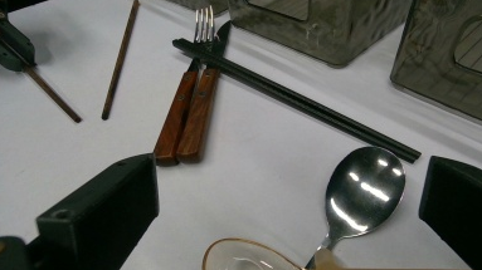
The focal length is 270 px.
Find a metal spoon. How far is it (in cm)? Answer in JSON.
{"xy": [364, 191], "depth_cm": 14.1}
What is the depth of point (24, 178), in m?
0.19
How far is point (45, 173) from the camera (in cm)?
19.2
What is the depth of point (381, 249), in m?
0.13
